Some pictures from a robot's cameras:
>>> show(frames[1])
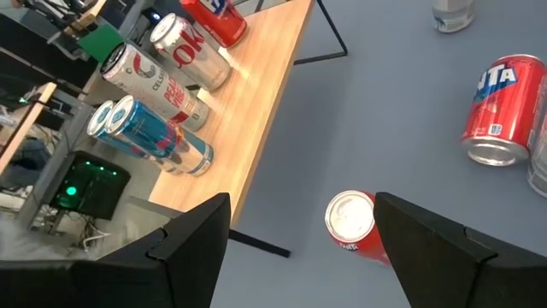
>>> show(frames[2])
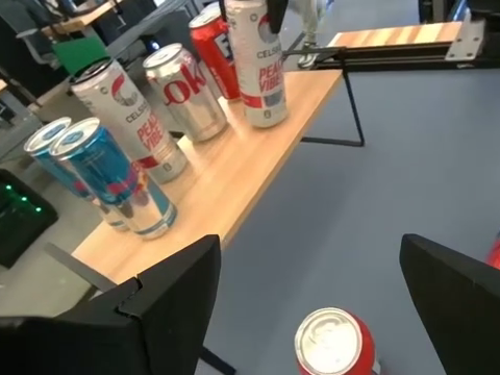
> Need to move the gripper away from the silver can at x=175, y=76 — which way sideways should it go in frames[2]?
right
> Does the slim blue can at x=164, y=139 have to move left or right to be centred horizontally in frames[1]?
right
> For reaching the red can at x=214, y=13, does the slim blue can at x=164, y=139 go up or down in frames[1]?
up
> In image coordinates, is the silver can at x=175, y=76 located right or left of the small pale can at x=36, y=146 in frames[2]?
right
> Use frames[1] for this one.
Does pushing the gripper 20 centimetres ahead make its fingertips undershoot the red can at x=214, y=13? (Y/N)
Y
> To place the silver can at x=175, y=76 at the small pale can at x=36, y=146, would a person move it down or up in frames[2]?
down
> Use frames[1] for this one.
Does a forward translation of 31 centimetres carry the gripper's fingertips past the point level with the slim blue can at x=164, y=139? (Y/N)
Y
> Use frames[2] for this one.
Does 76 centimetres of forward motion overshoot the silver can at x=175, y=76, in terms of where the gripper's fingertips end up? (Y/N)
Y
